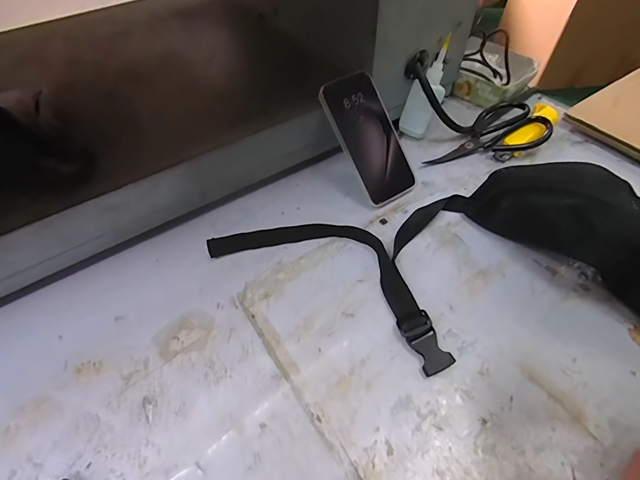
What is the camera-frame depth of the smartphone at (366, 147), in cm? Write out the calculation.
Edge pixels: (340, 78), (396, 198)
Actual size across the view ~ 17.0 cm
Apparent size = sqrt((396 - 340)**2 + (198 - 78)**2) = 132 px
Focal length ~ 360 px
Depth = focal length * actual size / apparent size = 360 * 17.0 / 132 = 46.4 cm
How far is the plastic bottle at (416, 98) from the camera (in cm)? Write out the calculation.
Edge pixels: (451, 32), (412, 137)
Actual size across the view ~ 15.8 cm
Apparent size = sqrt((451 - 412)**2 + (137 - 32)**2) = 112 px
Depth = focal length * actual size / apparent size = 360 * 15.8 / 112 = 50.8 cm
